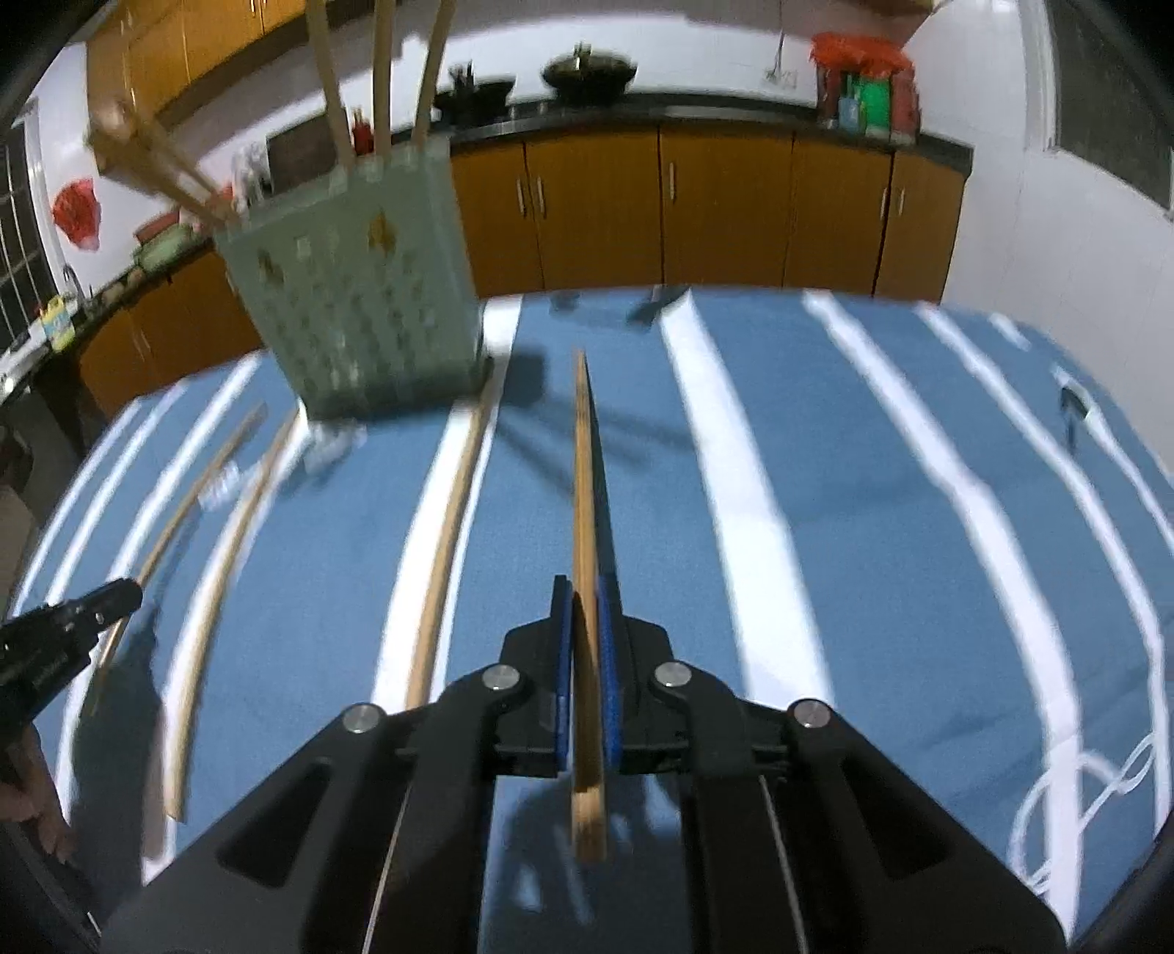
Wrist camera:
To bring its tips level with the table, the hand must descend 30 mm.
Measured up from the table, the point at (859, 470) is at 0 mm.
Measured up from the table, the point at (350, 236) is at 113 mm.
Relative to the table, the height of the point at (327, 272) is 97 mm.
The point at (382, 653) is 0 mm above the table.
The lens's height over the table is 149 mm.
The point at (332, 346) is 53 mm above the table.
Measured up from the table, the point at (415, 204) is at 120 mm.
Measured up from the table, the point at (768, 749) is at 73 mm.
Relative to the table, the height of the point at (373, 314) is 66 mm.
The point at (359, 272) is 92 mm above the table.
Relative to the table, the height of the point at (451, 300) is 64 mm.
